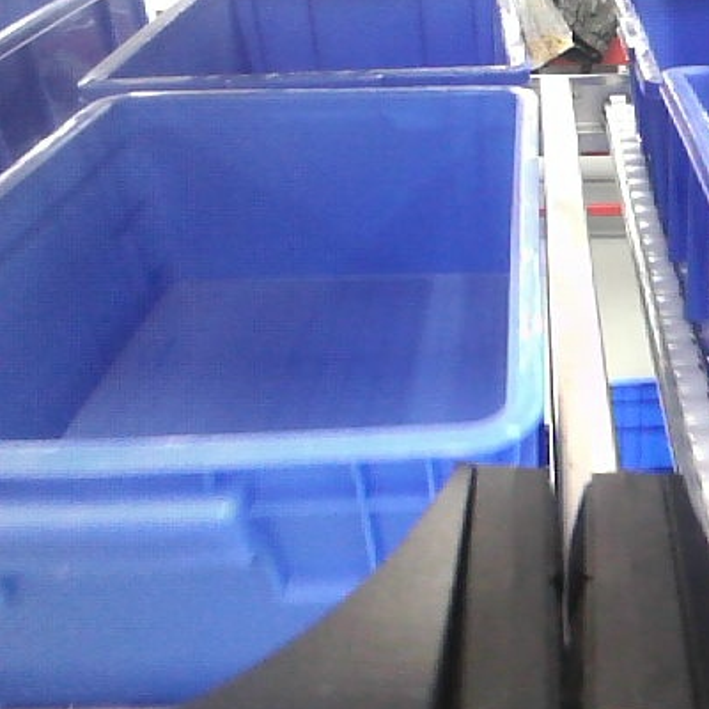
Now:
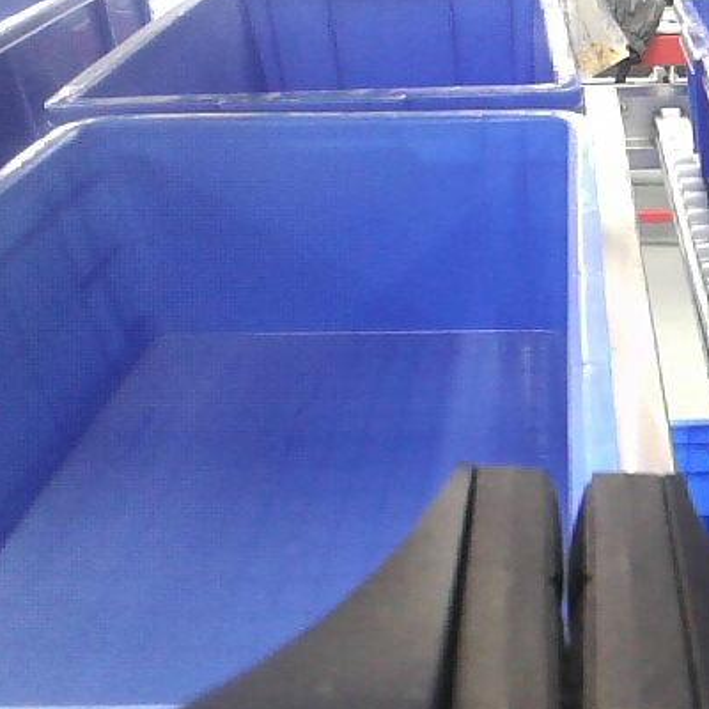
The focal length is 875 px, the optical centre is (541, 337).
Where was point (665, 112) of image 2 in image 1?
[613, 99]
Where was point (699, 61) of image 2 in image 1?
[632, 49]
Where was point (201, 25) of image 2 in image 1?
[197, 19]
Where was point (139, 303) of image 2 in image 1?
[158, 253]
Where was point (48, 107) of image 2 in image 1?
[80, 87]
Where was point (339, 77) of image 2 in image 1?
[320, 61]
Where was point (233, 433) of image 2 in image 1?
[243, 354]
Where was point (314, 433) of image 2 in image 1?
[311, 353]
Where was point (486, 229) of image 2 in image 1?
[451, 187]
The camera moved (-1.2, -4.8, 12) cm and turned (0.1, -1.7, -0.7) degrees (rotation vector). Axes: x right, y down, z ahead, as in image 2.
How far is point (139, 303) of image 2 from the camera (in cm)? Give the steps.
Same point in image 1: (158, 253)
Lens distortion: small
Without the rotation = (158, 253) rotated by (-0.1, 1.7, 0.7) degrees = (190, 251)
Parallax in y = 251 - 303 = -52 px
Pixels from centre = 251 - 337 = -86 px
Depth = (focal length * move down - pixels from centre * move ahead) / parallax = (875 * (-4.8) - (-86) * 12) / (-52) = (-4200 - (-1032)) / (-52) = -3168 / (-52) = 60.9 cm
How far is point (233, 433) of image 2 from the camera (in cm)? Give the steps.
Same point in image 1: (243, 354)
Lens distortion: small
Without the rotation = (243, 354) rotated by (-0.1, 1.7, 0.7) degrees = (271, 352)
Parallax in y = 352 - 433 = -81 px
Pixels from centre = 352 - 337 = 15 px
Depth = (focal length * move down - pixels from centre * move ahead) / parallax = (875 * (-4.8) - 15 * 12) / (-81) = (-4200 - 180) / (-81) = -4380 / (-81) = 54.1 cm
